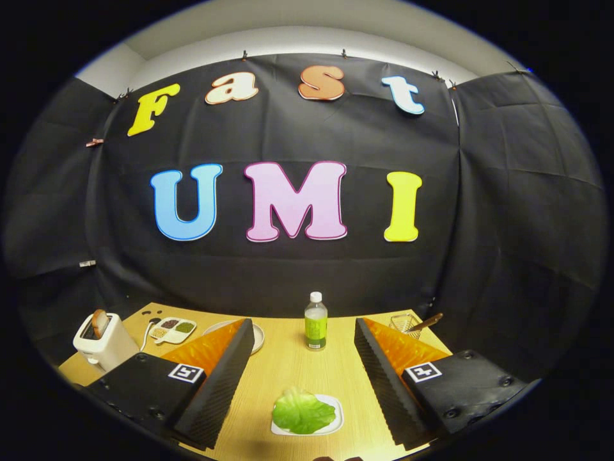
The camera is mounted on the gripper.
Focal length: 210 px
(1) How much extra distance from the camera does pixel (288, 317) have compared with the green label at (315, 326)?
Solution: 297 mm
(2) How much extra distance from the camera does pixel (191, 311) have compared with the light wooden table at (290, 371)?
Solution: 309 mm
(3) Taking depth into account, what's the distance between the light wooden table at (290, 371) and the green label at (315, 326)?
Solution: 162 mm
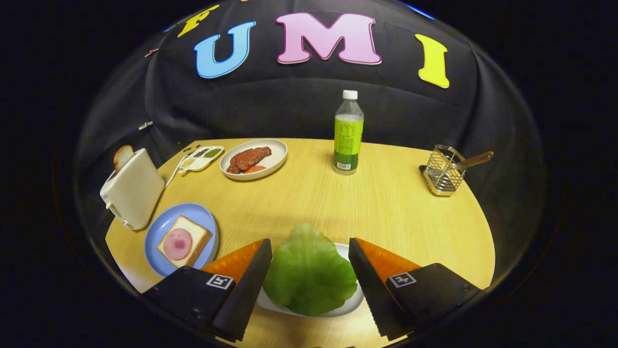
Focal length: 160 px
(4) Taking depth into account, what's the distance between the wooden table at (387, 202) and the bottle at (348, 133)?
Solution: 178 mm
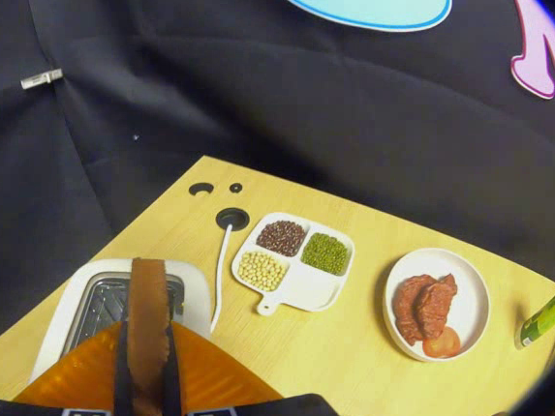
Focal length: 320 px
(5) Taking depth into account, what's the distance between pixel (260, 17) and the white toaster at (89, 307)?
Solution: 527 mm
